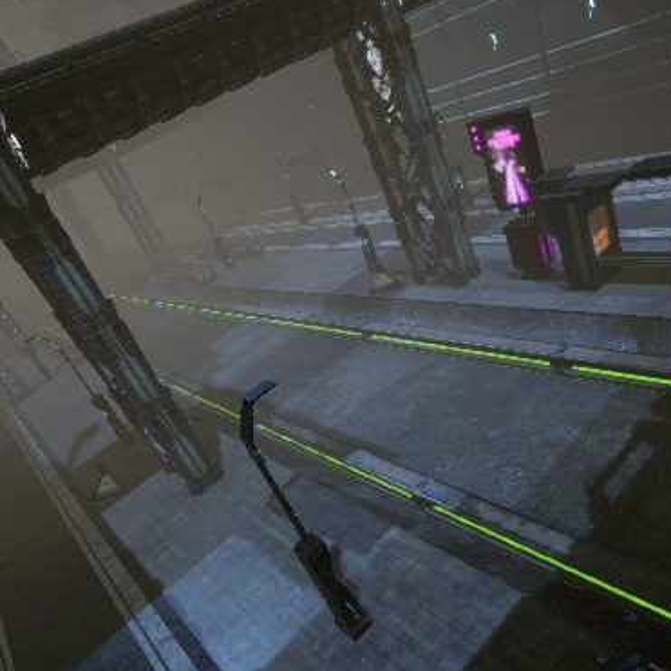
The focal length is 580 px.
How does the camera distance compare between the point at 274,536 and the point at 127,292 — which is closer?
the point at 274,536

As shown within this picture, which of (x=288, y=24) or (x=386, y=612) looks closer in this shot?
(x=386, y=612)

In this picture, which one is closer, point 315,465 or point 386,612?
point 386,612

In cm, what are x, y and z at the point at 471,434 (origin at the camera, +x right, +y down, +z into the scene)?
(416, 310, 1735)

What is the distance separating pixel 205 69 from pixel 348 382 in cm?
1207

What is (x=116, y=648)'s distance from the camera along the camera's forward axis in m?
13.7

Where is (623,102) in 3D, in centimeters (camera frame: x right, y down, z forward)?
(1409, -1120, 2943)

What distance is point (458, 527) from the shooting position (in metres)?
14.0

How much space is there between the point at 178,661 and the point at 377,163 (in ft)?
63.7

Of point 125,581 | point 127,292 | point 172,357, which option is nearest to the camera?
point 125,581

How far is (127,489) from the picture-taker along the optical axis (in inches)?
815

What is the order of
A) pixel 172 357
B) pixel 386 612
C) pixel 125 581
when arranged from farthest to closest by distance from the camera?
pixel 172 357
pixel 125 581
pixel 386 612

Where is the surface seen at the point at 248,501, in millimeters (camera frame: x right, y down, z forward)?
(-2592, 5050, 16959)

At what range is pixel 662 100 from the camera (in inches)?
1104

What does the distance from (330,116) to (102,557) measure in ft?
125

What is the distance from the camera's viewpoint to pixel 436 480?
49.3 feet

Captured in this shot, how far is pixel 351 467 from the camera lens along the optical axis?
58.7 feet

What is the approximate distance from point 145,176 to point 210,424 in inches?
2591

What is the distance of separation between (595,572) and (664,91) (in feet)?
83.0

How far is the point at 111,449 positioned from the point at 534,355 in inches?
689

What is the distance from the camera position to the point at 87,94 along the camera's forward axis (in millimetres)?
15635

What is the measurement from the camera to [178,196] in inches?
2870

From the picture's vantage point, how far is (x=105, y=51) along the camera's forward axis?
15.4 metres
